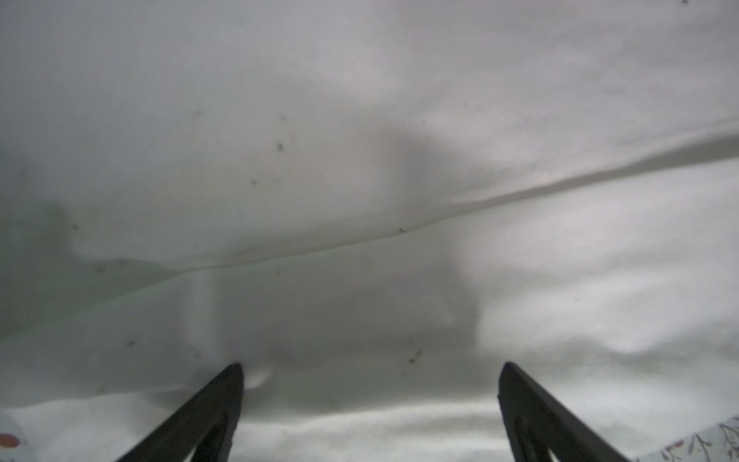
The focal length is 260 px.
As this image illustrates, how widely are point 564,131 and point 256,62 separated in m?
0.116

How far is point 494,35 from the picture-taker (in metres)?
0.094

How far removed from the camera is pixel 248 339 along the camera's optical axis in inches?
3.98

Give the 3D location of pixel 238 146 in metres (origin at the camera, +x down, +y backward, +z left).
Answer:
(-0.028, -0.091, 0.046)

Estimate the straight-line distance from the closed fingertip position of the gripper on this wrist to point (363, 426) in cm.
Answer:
3.2

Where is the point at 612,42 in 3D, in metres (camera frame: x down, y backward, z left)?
(-0.067, -0.098, -0.092)

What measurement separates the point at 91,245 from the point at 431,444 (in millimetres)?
153

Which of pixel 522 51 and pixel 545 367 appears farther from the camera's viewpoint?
pixel 545 367

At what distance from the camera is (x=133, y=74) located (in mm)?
84

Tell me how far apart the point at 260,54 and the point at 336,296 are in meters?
0.085

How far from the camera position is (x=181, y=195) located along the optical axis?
0.298 feet

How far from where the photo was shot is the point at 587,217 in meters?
0.107

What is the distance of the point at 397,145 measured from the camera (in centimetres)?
9.6

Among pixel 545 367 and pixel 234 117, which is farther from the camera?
pixel 545 367

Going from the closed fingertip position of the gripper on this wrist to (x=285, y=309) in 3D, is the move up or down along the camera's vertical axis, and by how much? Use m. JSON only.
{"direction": "up", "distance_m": 0.022}

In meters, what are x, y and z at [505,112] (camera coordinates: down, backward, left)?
(-0.042, -0.098, -0.051)

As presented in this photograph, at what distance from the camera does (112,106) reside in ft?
0.277

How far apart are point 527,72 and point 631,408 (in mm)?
154

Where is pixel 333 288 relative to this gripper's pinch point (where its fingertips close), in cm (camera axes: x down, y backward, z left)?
(-3.0, -0.8, 1.4)

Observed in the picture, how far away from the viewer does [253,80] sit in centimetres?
8.8

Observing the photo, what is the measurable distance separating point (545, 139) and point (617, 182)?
3.7 centimetres

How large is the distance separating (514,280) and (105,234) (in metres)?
0.156

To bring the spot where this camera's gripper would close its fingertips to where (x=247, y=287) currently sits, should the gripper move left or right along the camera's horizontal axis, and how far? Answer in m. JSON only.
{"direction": "left", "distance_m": 0.046}

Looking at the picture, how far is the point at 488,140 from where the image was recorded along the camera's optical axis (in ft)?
0.324
